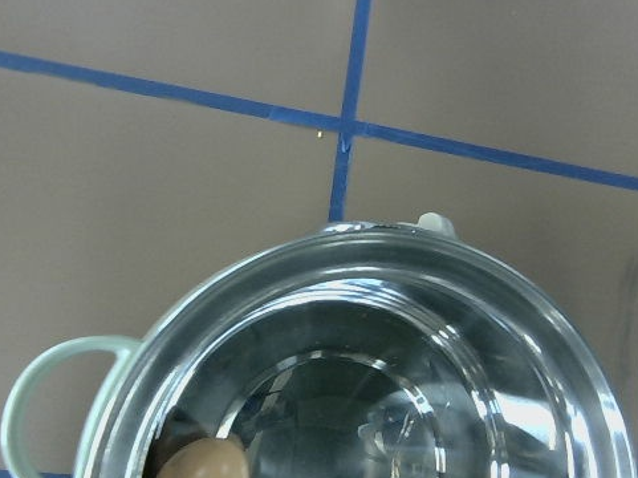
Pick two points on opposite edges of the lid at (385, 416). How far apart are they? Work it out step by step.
Actual size ≈ 22.1 cm
Edges: (106, 416), (620, 416)
Size in pixels = 620 − 106 = 514 px
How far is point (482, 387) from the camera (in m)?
0.336
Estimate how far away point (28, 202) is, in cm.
35.6
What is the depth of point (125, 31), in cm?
37.5
